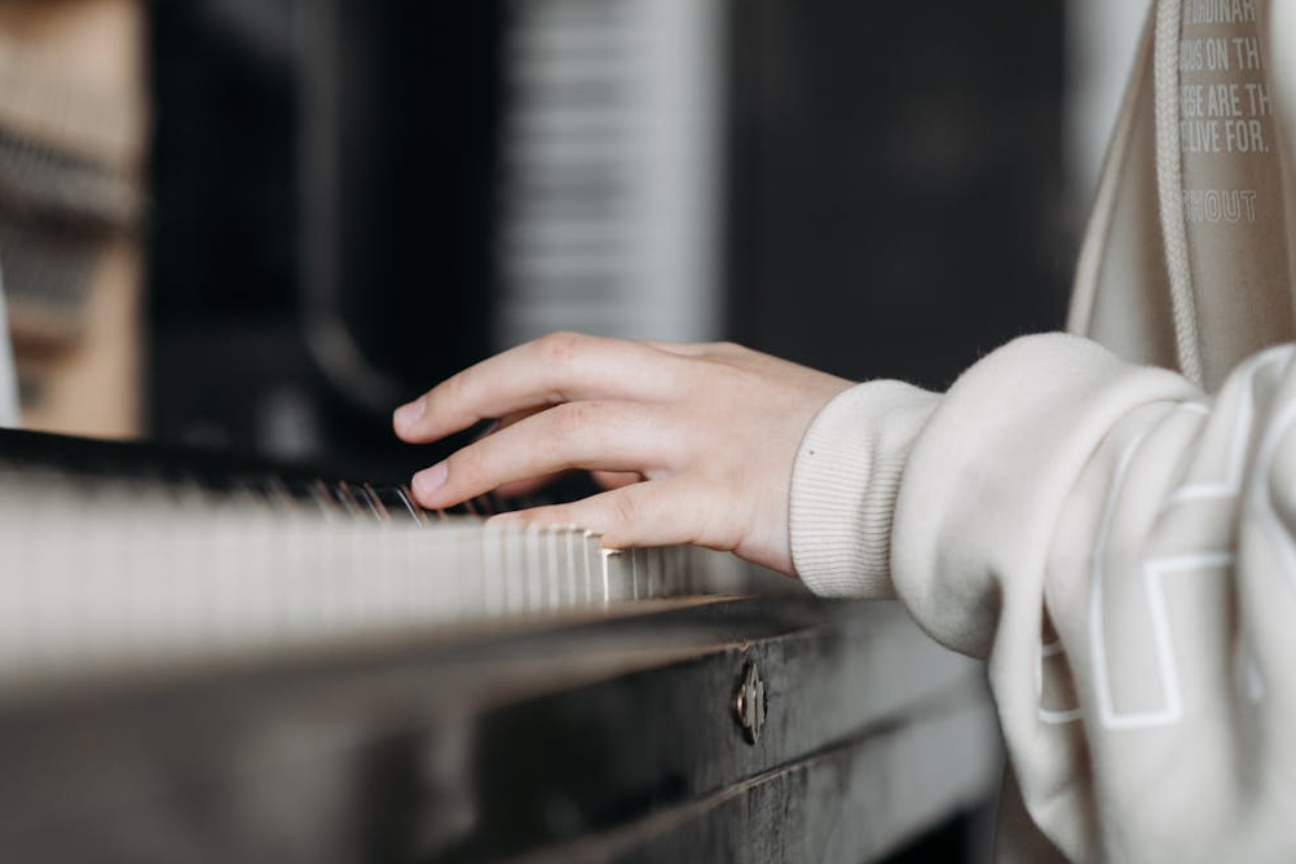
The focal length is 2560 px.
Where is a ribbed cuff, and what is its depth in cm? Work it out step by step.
Pixel: (853, 486)
Opposite edges: (825, 594), (881, 380)
Apparent span = sqrt((881 - 825)^2 + (594 - 380)^2) = 221 px
True span ≈ 8.0 cm
Depth = focal length * true span / apparent span = 2560 * 8.0 / 221 = 92.7 cm
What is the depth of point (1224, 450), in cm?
83.1
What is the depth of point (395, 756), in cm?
65.6
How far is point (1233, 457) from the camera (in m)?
0.829
